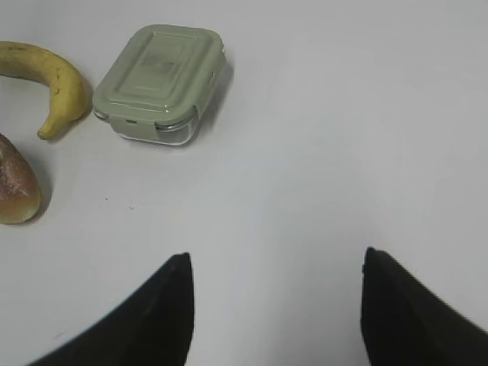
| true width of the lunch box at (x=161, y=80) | 10.4cm |
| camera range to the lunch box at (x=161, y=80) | 40.4cm |
